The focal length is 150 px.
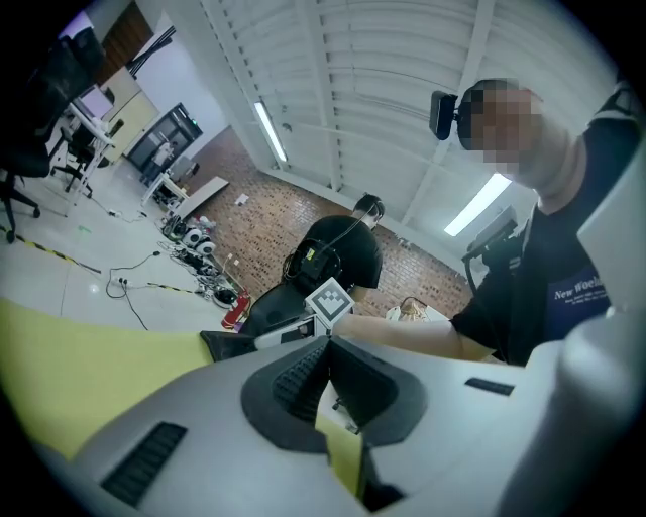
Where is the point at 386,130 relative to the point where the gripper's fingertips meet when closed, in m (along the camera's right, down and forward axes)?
(0.749, -1.677, 1.395)

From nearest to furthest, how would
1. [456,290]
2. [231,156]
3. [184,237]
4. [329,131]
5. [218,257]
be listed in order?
[329,131] < [456,290] < [184,237] < [218,257] < [231,156]

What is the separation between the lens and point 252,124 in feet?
8.004

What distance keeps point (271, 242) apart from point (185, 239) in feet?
5.886

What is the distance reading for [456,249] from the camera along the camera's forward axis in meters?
2.275

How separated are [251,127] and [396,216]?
353.9 cm

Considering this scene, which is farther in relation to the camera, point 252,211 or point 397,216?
point 252,211

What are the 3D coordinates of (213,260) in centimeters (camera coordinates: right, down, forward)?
(-246.6, 0.3, 292.3)

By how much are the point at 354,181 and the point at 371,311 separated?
7.695 feet

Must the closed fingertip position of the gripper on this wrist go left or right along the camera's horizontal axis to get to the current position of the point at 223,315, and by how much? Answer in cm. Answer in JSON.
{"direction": "left", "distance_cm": 123.0}

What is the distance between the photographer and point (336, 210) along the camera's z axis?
9.414 ft

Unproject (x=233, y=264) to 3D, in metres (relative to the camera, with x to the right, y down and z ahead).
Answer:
(-1.855, 0.084, 2.812)

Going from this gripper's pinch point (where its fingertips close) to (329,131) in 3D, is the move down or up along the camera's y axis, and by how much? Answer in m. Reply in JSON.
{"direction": "up", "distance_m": 1.900}

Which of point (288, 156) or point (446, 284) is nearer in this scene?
point (446, 284)

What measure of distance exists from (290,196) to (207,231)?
7.253 feet

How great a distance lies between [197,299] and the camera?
55.92 inches

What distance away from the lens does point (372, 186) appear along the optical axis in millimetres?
2524

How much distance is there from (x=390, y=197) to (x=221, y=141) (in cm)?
720.1

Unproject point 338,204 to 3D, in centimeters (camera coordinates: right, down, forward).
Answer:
(25.6, -109.5, 290.7)

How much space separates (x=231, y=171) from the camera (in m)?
3.863

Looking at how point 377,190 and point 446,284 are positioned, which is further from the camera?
point 377,190

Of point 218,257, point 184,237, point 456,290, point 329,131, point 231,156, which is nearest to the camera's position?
point 329,131

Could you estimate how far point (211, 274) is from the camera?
6.947 feet

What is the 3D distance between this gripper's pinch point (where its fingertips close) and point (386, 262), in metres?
2.505

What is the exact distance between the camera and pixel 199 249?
2.703m

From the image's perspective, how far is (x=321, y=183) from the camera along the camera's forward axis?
3192mm

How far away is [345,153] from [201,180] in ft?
16.544
